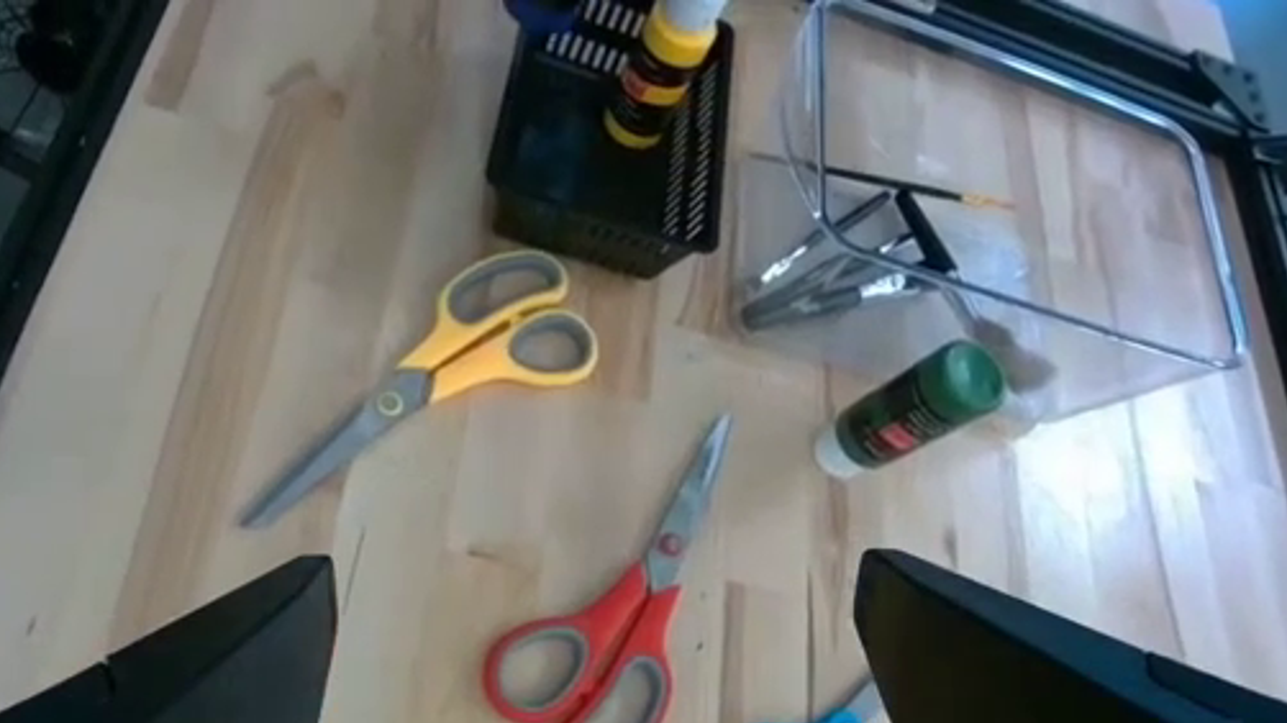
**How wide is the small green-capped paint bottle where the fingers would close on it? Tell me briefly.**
The physical width of the small green-capped paint bottle comes out to 1.2 inches.

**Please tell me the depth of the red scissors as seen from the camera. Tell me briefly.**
The red scissors sits 14.0 inches from the camera.

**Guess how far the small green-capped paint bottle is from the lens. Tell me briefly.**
The camera sees the small green-capped paint bottle at a depth of 13.4 inches.

